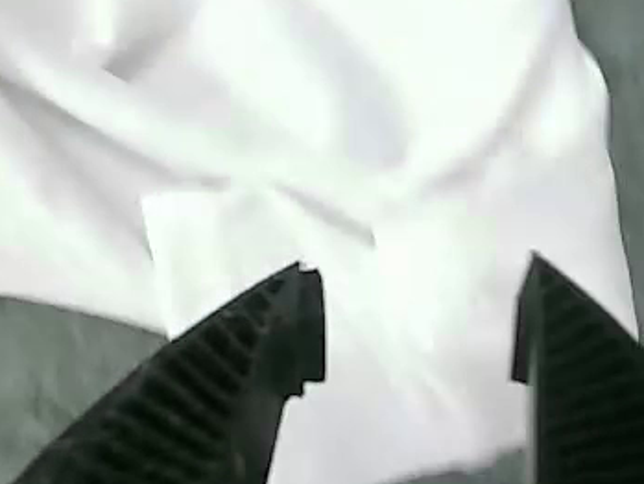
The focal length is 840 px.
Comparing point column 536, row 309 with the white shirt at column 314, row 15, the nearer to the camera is point column 536, row 309.
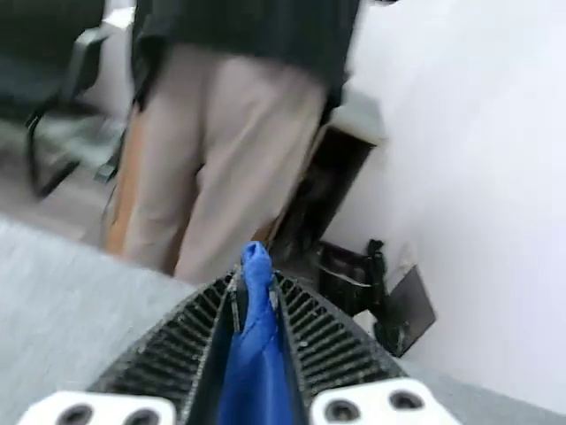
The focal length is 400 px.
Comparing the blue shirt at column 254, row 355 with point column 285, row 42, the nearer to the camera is the blue shirt at column 254, row 355.
